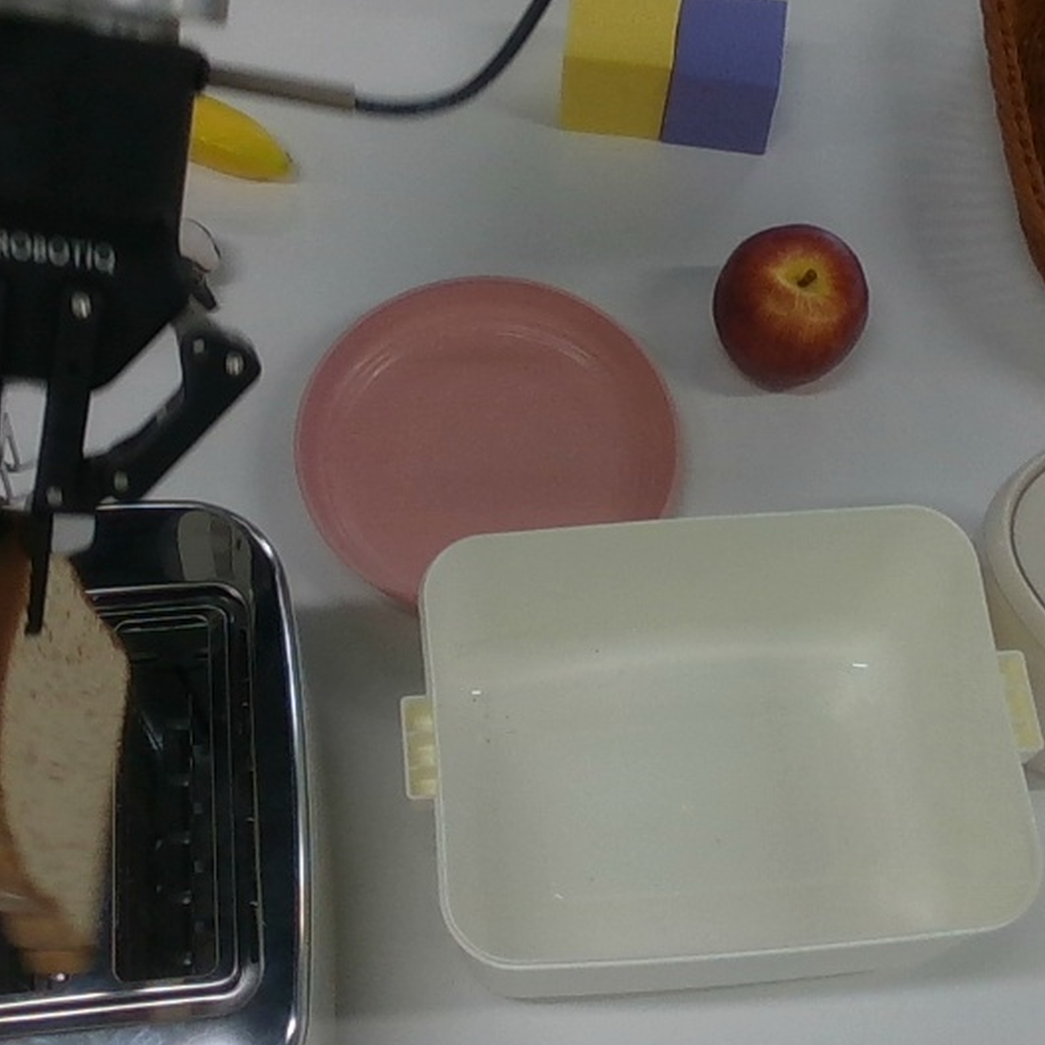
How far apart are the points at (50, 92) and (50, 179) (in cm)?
2.2
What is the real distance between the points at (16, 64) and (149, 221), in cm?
5.8
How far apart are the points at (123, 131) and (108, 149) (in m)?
0.006
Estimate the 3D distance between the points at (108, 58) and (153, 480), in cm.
12.0
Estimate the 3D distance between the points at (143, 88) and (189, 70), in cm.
2.0
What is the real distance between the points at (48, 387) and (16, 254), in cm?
4.1
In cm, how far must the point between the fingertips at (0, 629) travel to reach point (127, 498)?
5.7
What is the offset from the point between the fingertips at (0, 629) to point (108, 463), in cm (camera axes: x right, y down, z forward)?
3.2, -4.9, -0.3
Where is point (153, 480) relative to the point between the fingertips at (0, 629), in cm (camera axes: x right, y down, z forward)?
4.8, -4.4, -1.3
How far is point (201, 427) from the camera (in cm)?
50.8
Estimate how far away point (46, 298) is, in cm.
49.1
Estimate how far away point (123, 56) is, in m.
0.461
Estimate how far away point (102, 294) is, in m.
0.495
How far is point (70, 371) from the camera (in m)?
0.492
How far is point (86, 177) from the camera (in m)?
0.463
